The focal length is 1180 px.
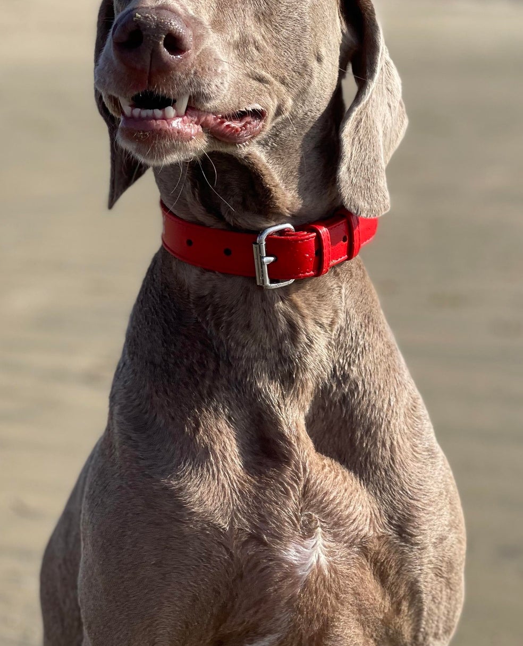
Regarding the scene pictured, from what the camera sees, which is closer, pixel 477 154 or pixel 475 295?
pixel 475 295

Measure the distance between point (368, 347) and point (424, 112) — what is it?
1586cm

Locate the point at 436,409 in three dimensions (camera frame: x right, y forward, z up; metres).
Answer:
(0.85, 5.78, -0.42)

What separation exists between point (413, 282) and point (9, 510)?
392 cm

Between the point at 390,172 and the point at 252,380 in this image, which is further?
the point at 390,172

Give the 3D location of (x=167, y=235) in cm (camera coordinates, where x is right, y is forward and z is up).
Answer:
(-20, 249, 18)

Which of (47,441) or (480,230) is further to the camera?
(480,230)

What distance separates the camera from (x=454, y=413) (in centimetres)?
573

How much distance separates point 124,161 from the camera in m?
2.67

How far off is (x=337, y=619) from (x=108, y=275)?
243 inches

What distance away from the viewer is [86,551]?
2411 millimetres

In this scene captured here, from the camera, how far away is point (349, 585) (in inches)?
91.2

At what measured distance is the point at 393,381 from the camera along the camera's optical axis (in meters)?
2.48

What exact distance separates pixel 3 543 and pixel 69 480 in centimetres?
53

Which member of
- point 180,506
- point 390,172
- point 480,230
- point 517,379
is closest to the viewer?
point 180,506

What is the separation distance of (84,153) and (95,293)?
6104 millimetres

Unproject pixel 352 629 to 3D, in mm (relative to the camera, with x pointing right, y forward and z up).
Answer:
(179, 2348, -607)

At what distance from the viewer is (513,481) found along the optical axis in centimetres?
506

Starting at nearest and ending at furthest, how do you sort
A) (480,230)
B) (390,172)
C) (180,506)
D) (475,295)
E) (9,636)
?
(180,506) < (9,636) < (475,295) < (480,230) < (390,172)

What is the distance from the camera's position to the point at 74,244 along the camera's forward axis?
9174 mm

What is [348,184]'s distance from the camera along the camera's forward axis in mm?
2384

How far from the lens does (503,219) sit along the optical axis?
9954 millimetres

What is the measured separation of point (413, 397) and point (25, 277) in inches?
234
